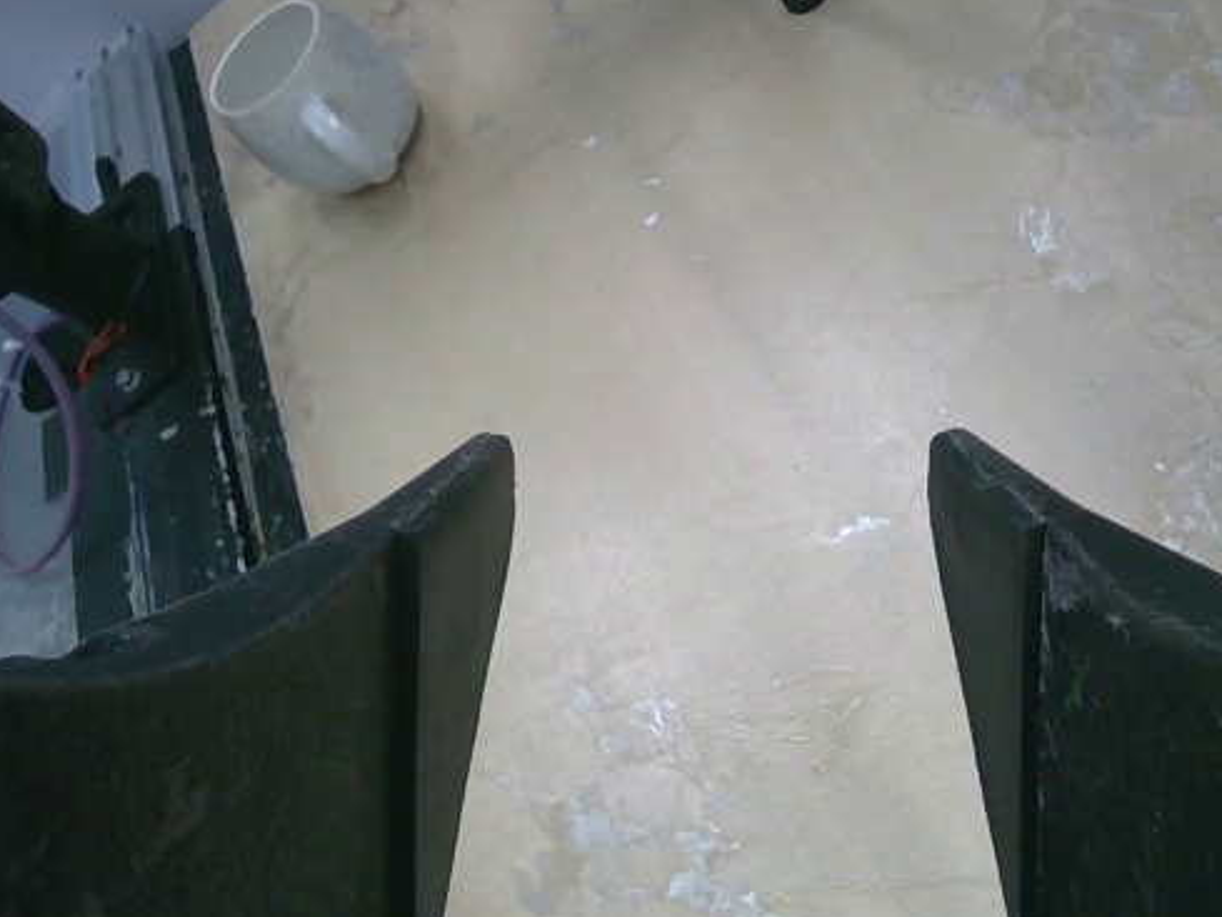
1. Tell me how far into the scene the white mug at pixel (x=313, y=93) sits, measured from the camera. In centimetres, please.
50.8 cm
2. If you stretched a string from the handle at pixel (x=373, y=163) straight to the white mug at pixel (x=313, y=93), how long would it be? In centimetres, please.
4.5 cm
3. open gripper how much for the white mug at pixel (x=313, y=93)? In centimetres, please.
11.3 cm
